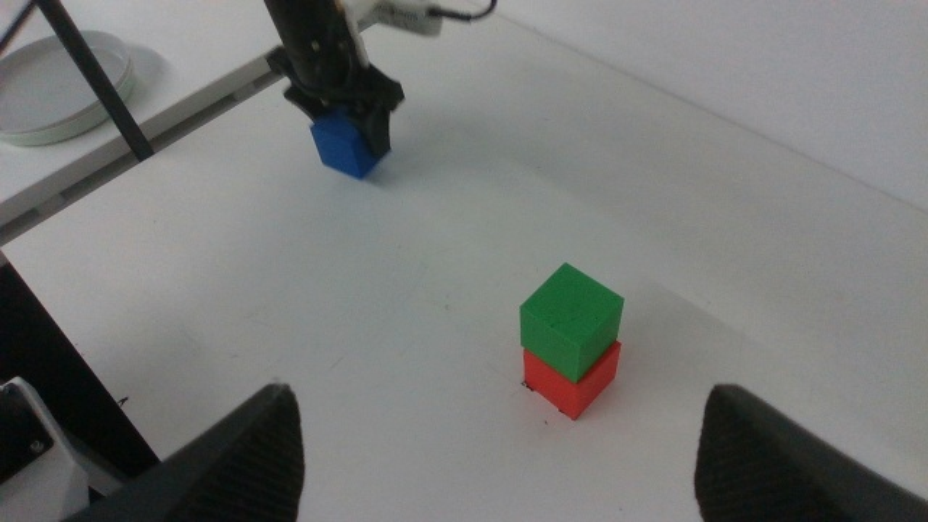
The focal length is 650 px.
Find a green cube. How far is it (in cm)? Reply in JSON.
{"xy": [572, 311], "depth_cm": 41.9}
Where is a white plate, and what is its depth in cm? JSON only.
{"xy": [52, 109], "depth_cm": 74.0}
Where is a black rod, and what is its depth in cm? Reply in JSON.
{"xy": [79, 57], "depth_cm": 60.0}
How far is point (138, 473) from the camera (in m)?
0.497
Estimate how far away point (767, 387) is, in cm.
49.4
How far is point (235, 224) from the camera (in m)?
0.635
